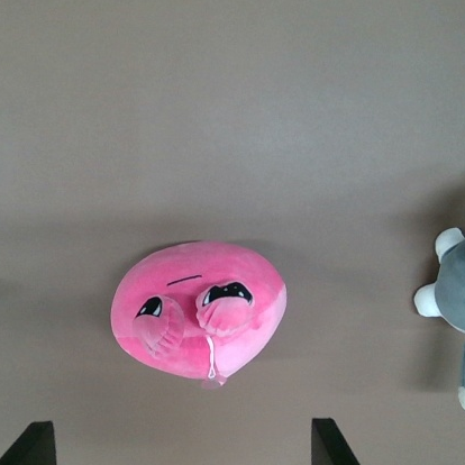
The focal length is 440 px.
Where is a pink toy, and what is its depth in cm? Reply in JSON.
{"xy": [199, 307], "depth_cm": 37.2}
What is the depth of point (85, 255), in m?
0.543
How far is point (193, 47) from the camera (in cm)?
49.0
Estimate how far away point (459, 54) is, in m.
0.484
